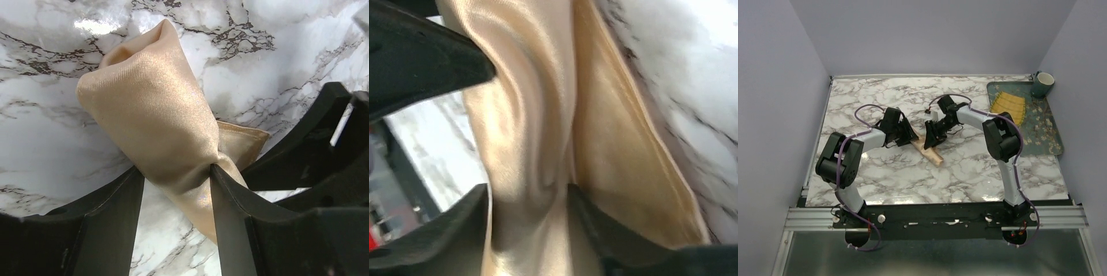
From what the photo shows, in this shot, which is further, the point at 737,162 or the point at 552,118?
the point at 552,118

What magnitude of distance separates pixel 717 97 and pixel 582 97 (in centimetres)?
4.8

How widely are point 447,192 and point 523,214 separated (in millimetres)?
208

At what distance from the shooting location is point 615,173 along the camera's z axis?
0.128 m

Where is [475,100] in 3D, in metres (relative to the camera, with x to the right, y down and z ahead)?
(-0.029, -0.014, 0.120)

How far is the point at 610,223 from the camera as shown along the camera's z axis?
0.095 meters

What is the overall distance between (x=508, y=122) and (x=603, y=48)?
0.135 ft

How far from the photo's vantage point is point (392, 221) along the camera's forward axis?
73.1 cm

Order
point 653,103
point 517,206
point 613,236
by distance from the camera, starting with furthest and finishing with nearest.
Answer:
point 517,206 > point 653,103 > point 613,236

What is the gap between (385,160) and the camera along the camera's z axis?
0.481 m

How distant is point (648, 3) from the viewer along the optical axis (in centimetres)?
9.4

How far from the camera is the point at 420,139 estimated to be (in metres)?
0.313

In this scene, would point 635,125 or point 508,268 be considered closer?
point 635,125

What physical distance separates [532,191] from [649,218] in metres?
0.046

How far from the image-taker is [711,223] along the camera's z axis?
10.6 centimetres

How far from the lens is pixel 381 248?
77 millimetres

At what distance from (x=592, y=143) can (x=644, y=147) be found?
0.078 feet

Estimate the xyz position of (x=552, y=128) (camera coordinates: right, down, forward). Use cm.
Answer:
(0.0, -0.4, 12.2)

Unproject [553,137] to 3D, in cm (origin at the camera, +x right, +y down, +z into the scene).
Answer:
(0.0, 0.0, 12.4)

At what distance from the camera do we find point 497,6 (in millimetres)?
99

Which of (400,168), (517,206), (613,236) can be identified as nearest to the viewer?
(613,236)

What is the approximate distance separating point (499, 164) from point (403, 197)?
1.471 feet

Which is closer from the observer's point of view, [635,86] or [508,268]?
[635,86]
